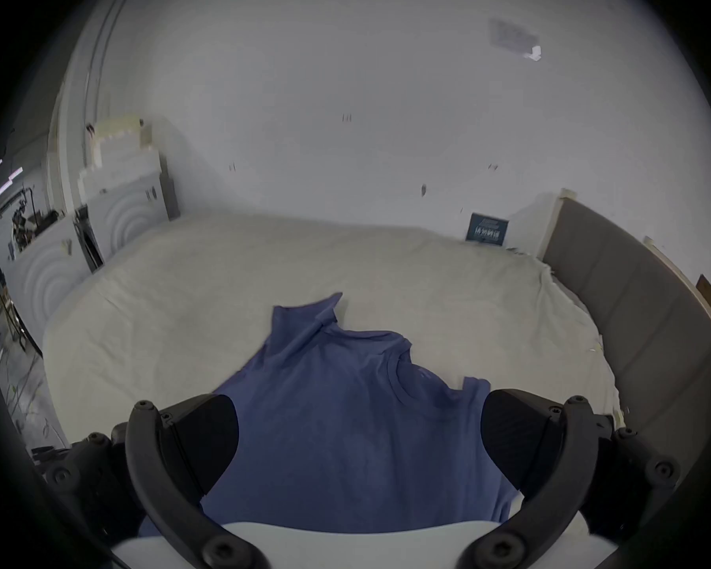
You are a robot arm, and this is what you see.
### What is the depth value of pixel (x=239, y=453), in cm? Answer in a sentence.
In camera coordinates, pixel (x=239, y=453) has a depth of 23.6 cm.

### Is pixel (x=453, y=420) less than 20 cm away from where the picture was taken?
No

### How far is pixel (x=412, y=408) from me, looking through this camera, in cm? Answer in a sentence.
From where the picture was taken, pixel (x=412, y=408) is about 30.3 cm away.

